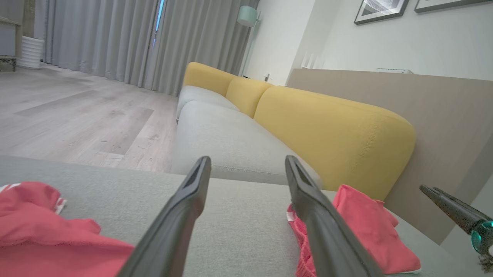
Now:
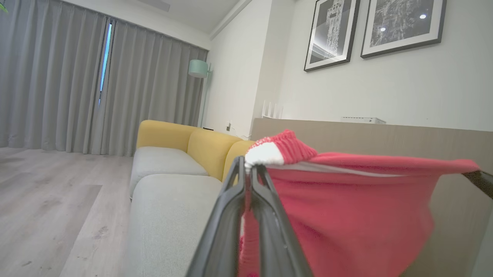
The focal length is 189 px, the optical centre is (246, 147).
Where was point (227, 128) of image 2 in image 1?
[265, 79]
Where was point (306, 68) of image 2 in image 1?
[356, 21]
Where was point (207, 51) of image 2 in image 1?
[258, 0]
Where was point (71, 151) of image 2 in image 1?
[128, 82]
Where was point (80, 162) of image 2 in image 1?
[136, 92]
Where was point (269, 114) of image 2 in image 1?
[308, 65]
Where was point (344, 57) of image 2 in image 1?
[397, 11]
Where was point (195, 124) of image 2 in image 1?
[236, 73]
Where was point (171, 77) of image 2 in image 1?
[219, 23]
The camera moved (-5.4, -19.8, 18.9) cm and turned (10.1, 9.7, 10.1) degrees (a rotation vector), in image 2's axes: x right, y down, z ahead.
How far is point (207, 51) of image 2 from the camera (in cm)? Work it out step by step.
In image 1: (258, 0)
Lens distortion: small
With the camera's turn undone = (258, 0) rotated by (-10.1, -9.7, -10.1) degrees = (206, 49)
Disparity in y = 49 - 51 = -2 px, too small to triangulate
Estimated depth ≈ 331.2 cm
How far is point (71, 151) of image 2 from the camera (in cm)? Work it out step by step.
In image 1: (128, 82)
Lens distortion: too large to triangulate
Estimated depth ≈ 255.6 cm
